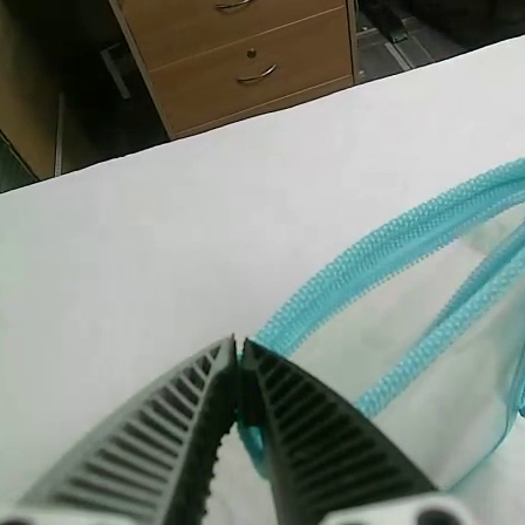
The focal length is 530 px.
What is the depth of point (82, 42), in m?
2.447
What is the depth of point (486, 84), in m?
0.585
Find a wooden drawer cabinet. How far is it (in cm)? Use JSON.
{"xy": [232, 33], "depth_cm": 155.7}
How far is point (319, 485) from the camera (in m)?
0.085
